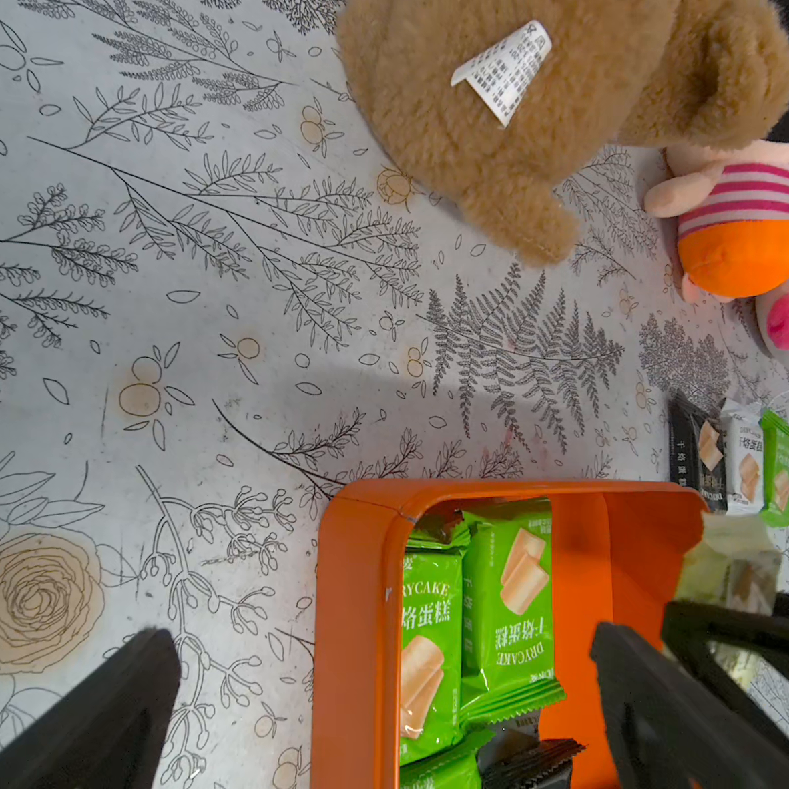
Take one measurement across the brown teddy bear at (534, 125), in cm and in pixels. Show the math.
Physical size ≈ 18.9 cm
Opposite edges: (371, 125), (772, 125)
Size in pixels = 772 - 371 = 401 px
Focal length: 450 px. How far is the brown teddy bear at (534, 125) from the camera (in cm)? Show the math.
Distance = focal length * physical size / size in pixels = 450 * 18.9 / 401 = 21.2 cm
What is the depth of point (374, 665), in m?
0.14
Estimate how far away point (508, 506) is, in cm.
19.3
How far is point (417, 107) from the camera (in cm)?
17.7
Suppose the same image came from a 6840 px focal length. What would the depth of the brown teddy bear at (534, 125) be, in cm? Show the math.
Distance = focal length * physical size / size in pixels = 6840 * 18.9 / 401 = 322.4 cm
